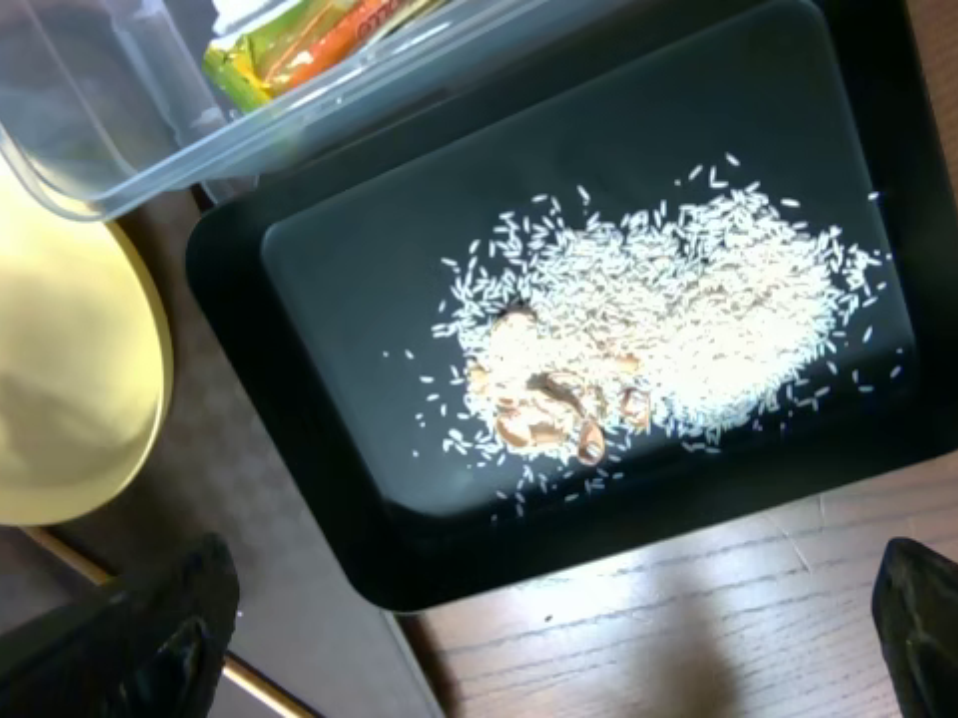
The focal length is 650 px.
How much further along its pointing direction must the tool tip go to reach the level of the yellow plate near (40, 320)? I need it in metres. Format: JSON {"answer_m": 0.208}
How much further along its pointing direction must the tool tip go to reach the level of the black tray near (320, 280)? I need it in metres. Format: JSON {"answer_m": 0.200}
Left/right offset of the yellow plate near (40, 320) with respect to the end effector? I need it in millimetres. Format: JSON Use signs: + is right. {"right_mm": -240}
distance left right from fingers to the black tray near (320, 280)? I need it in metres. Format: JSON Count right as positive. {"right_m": -0.101}
